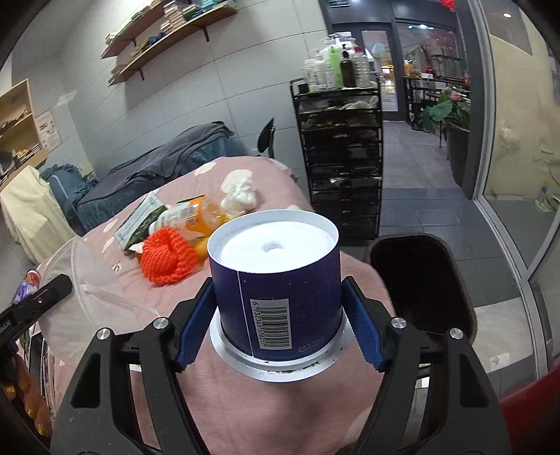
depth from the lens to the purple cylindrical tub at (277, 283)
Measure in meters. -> 0.076 m
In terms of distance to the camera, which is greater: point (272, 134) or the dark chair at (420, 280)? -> Point (272, 134)
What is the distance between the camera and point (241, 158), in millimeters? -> 520 mm
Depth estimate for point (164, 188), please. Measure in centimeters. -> 55.2 cm
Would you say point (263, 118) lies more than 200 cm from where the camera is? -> No
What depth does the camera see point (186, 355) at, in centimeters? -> 6.4 cm
